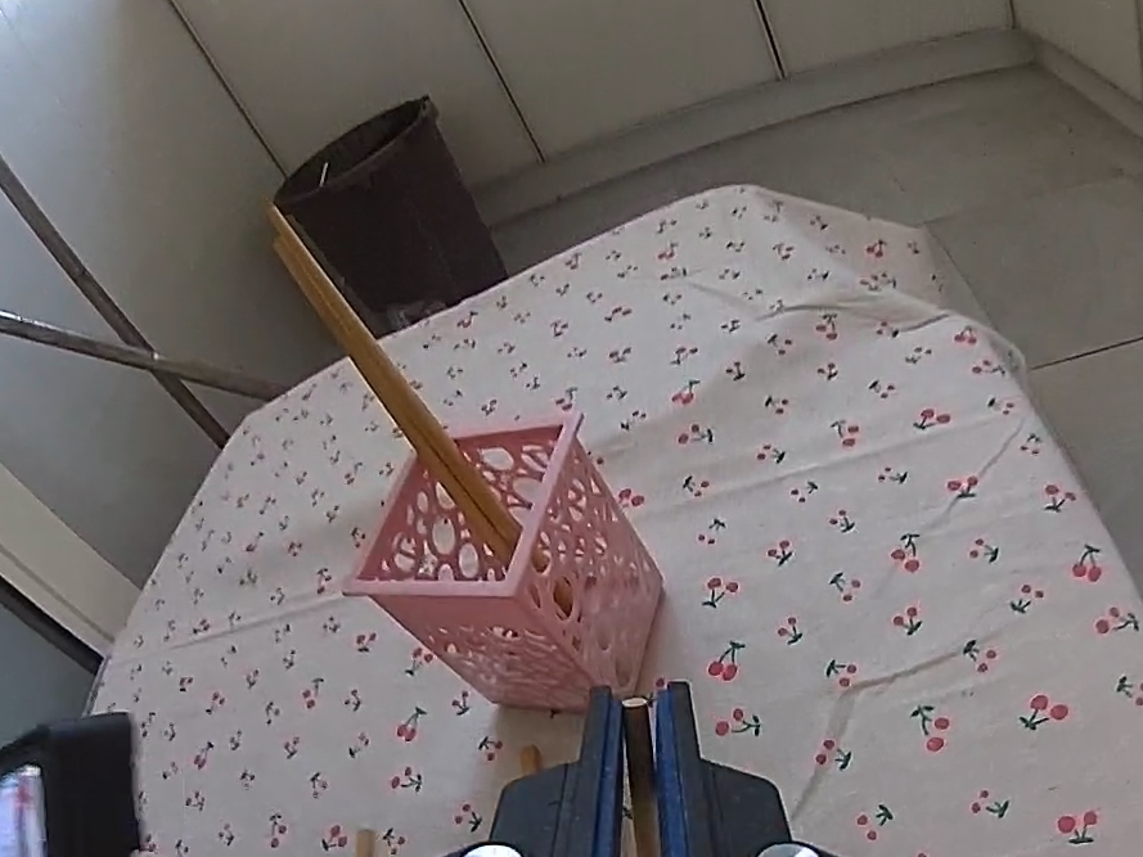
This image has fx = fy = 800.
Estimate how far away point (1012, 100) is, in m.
0.994
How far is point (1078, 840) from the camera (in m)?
0.217
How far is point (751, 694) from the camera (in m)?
0.300
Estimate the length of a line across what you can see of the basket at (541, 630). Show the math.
Physical span ≈ 9.5 cm
Edge pixels: (408, 630), (627, 520)
Span in the image = √((627 − 408)² + (630 − 520)²) = 245 px
